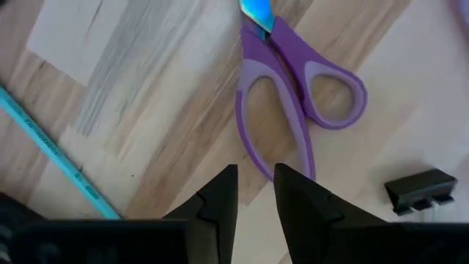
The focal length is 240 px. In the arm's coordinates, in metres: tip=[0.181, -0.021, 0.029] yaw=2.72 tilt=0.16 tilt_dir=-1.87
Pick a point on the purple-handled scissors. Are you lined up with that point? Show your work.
Purple-handled scissors: at (272, 39)
Where the gripper would land: (253, 152)
Gap right in the image ≈ 0.010 m
Gap up in the image ≈ 0.067 m
Image right, in the arm's axes = (cos(yaw), sin(yaw)) = (cos(2.72), sin(2.72)) = (-0.912, 0.409)
Image up, in the arm's axes = (-sin(yaw), cos(yaw)) = (-0.409, -0.912)
Move = gap right * image right + gap up * image up = 0.010 * (-0.912, 0.409) + 0.067 * (-0.409, -0.912) = (-0.037, -0.057) m
New position = tip + move = (0.181, -0.021) + (-0.037, -0.057) = (0.144, -0.078) m
Length of the move = sqrt((-0.037)^2 + (-0.057)^2) = 0.068 m
Lined up (within 0.02 m)? 0.068 >= 0.02, so no
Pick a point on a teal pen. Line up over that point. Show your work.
Teal pen: at (15, 111)
Where the gripper would land: (253, 152)
Gap right in the image ≈ -0.150 m
Gap up in the image ≈ 0.027 m
Image right, in the arm's axes = (cos(yaw), sin(yaw)) = (cos(2.72), sin(2.72)) = (-0.912, 0.409)
Image up, in the arm's axes = (-sin(yaw), cos(yaw)) = (-0.409, -0.912)
Move = gap right * image right + gap up * image up = -0.150 * (-0.912, 0.409) + 0.027 * (-0.409, -0.912) = (0.126, -0.086) m
New position = tip + move = (0.181, -0.021) + (0.126, -0.086) = (0.307, -0.107) m
Length of the move = sqrt(0.126^2 + (-0.086)^2) = 0.153 m
Already lined up (within 0.02 m)? 0.153 >= 0.02, so no
